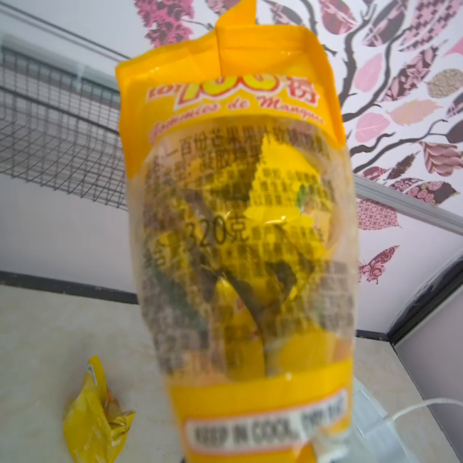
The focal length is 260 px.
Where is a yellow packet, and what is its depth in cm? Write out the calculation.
Position in the image: (97, 423)
Edge pixels: (72, 403), (129, 428)
Apparent size = √((129 − 72)² + (428 − 403)²) = 62 px
Real size ≈ 8.5 cm
Depth = focal length × real size ÷ apparent size = 260 × 8.5 ÷ 62 = 35.6 cm
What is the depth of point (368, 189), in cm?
54.1
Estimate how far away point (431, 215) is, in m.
0.600
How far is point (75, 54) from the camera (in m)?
0.363
